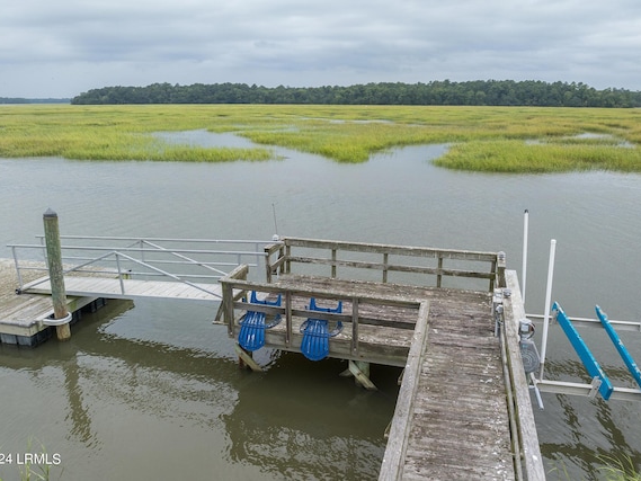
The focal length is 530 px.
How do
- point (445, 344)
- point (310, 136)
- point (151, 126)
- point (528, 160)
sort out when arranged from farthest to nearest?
point (151, 126) > point (310, 136) > point (528, 160) > point (445, 344)

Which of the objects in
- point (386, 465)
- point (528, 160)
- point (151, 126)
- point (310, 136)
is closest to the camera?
point (386, 465)

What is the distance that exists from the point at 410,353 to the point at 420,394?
62cm

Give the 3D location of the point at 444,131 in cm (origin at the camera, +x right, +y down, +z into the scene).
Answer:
(1107, -976, 4669)

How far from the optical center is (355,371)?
846 centimetres

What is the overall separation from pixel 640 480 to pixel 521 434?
80.0 inches

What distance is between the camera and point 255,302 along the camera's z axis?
9.39 metres

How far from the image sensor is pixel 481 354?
693 centimetres

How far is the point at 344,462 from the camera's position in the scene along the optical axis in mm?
7155

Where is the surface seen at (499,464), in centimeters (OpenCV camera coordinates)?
(169, 212, 493)

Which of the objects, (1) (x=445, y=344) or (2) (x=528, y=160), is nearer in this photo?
(1) (x=445, y=344)

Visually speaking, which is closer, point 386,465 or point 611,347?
point 386,465

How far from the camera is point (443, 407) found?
228 inches

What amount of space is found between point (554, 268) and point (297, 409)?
31.4ft

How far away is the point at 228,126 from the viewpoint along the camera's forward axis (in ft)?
185

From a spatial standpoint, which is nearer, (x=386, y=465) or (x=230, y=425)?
(x=386, y=465)

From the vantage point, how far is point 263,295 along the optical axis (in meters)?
10.1

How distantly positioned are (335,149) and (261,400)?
2790 centimetres

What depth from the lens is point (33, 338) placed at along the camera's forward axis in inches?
412

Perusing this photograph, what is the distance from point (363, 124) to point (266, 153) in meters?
23.6

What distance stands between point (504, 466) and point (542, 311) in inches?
300

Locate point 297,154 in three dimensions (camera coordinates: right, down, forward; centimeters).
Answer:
(-150, -573, 3519)

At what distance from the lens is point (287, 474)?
22.9ft
